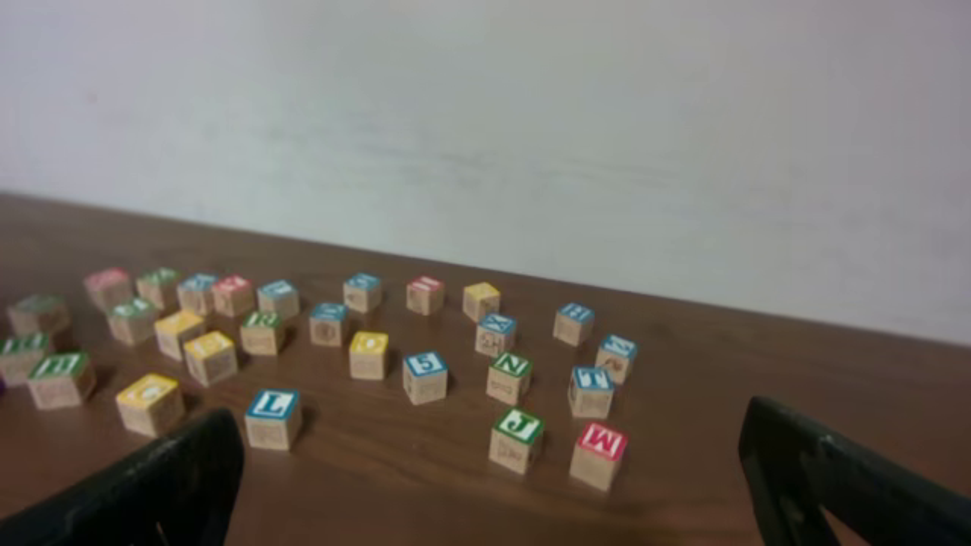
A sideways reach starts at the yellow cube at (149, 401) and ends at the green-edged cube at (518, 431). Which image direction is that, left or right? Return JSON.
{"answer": "right"}
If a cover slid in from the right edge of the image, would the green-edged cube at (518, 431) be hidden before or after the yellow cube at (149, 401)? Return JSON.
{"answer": "before"}
